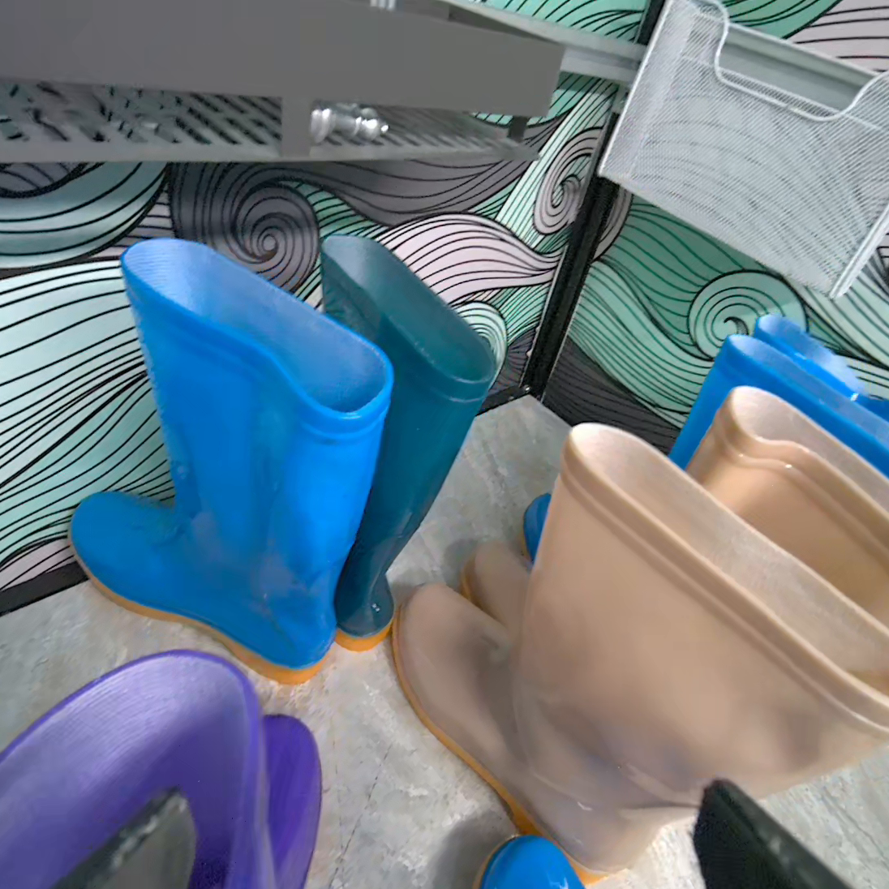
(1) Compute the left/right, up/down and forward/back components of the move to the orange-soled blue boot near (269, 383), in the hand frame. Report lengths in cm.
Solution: left 8.0, up 1.6 and forward 18.0
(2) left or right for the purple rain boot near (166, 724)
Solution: left
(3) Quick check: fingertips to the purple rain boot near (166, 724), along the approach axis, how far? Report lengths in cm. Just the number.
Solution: 3.7
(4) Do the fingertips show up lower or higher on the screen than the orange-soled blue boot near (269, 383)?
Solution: lower
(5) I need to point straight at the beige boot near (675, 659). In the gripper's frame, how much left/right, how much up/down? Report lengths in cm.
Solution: right 10.2 and down 8.4
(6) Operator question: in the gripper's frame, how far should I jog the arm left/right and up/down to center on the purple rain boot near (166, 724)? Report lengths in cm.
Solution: left 7.2 and down 2.5
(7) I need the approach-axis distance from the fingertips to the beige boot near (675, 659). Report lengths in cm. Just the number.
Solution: 12.2
